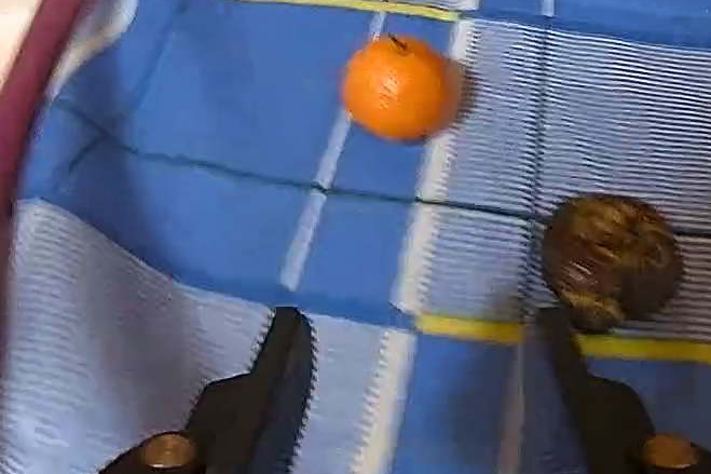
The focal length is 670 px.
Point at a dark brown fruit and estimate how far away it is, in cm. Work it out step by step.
Pixel: (610, 260)
Edge pixels: (589, 195), (630, 321)
Size in the image = √((630 − 589)² + (321 − 195)²) = 133 px
True size ≈ 4.1 cm
Depth = focal length × true size / size in the image = 670 × 4.1 / 133 = 20.7 cm
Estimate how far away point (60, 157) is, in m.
0.225
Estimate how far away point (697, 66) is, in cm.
28.1
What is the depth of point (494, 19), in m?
0.302
